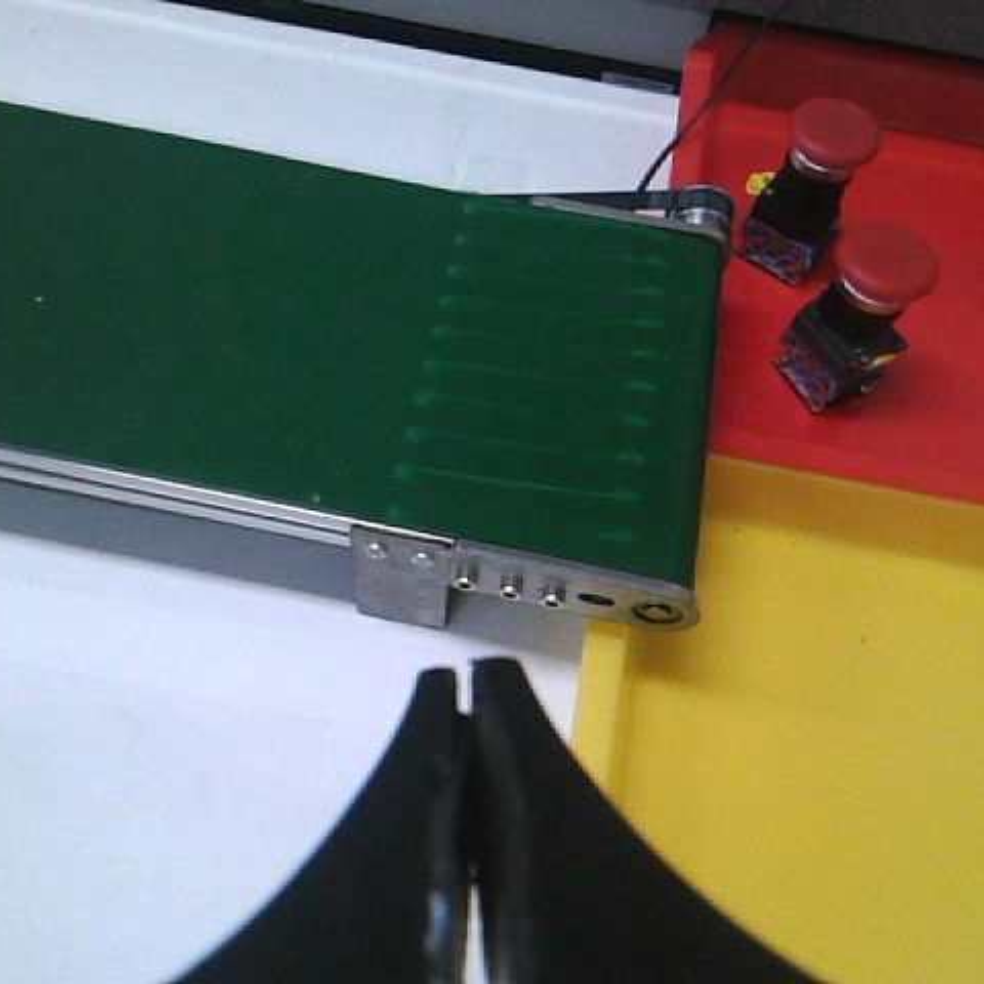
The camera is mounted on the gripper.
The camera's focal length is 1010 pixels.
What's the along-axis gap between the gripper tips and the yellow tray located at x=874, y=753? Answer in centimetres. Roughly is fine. 21 cm
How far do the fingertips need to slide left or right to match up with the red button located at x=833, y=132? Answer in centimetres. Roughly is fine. 15 cm right
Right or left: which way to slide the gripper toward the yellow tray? Right
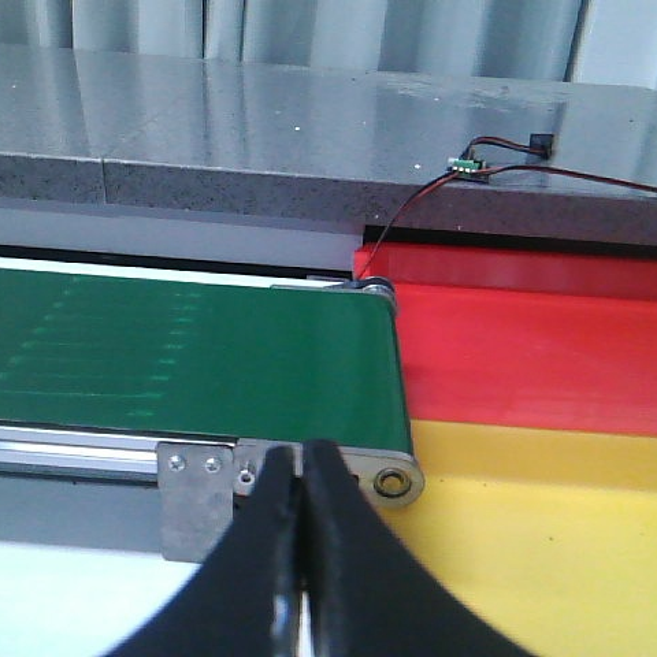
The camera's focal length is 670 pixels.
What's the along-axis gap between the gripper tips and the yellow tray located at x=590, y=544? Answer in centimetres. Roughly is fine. 18 cm
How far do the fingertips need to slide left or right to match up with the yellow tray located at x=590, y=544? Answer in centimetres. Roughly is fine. 14 cm right
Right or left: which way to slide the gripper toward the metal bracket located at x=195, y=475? Left
